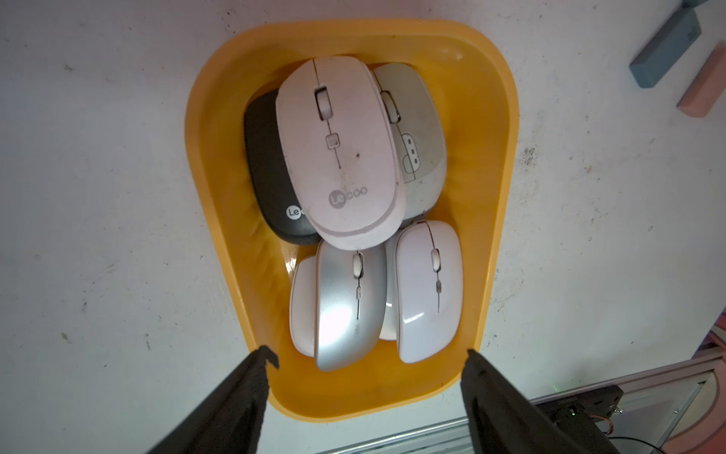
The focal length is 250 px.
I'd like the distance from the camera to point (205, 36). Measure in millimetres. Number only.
148
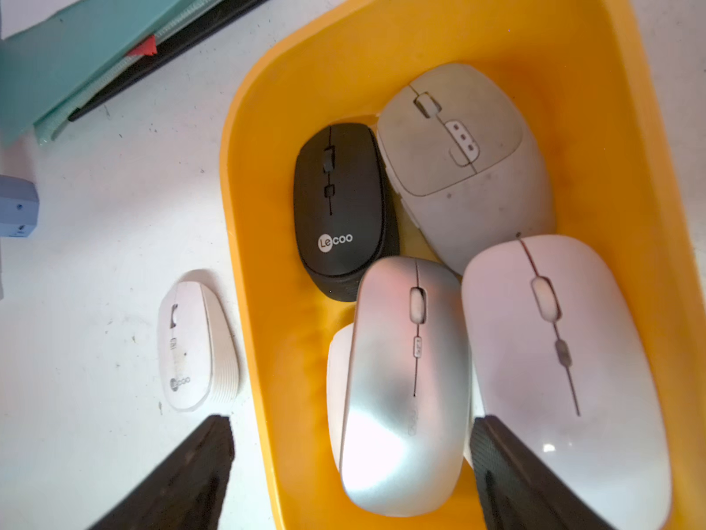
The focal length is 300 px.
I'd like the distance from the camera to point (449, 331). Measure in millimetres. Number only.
138
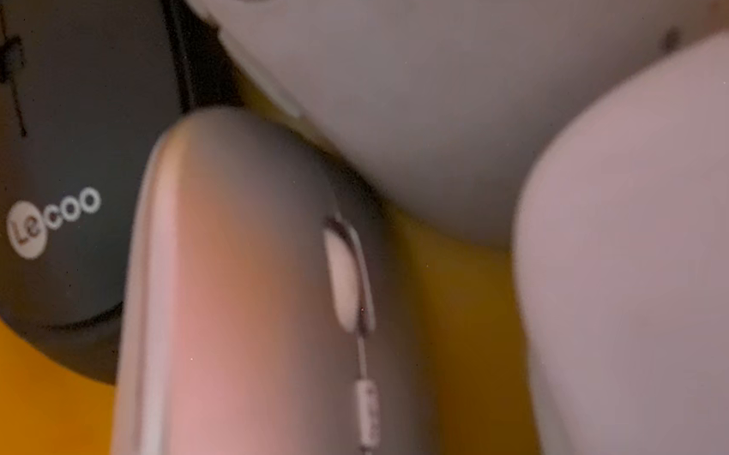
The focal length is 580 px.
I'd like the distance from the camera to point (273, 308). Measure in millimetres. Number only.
74
